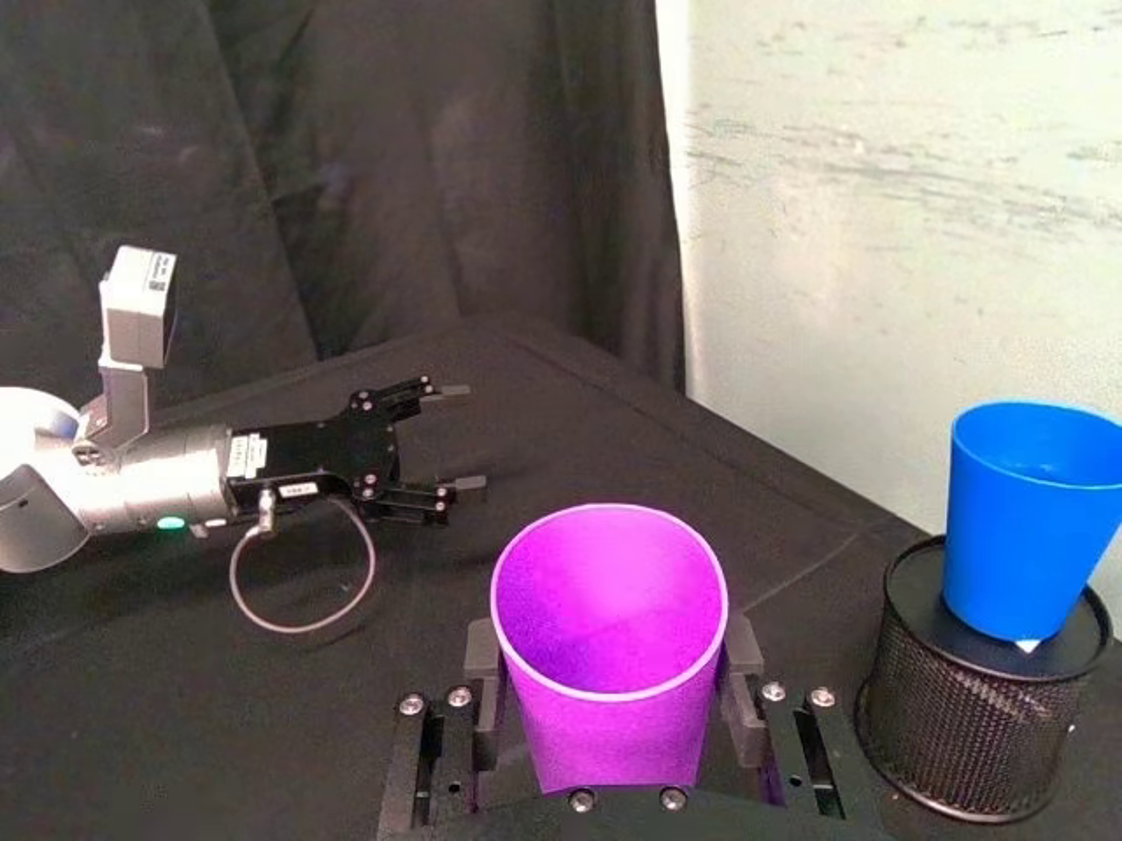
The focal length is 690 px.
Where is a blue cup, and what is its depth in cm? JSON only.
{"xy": [1028, 517], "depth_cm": 23.8}
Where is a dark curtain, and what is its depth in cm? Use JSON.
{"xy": [351, 174], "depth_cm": 76.4}
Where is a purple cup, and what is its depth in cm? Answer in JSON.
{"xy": [610, 649], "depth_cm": 18.2}
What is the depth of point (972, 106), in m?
0.598
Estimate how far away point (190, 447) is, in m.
0.389
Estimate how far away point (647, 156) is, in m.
0.919
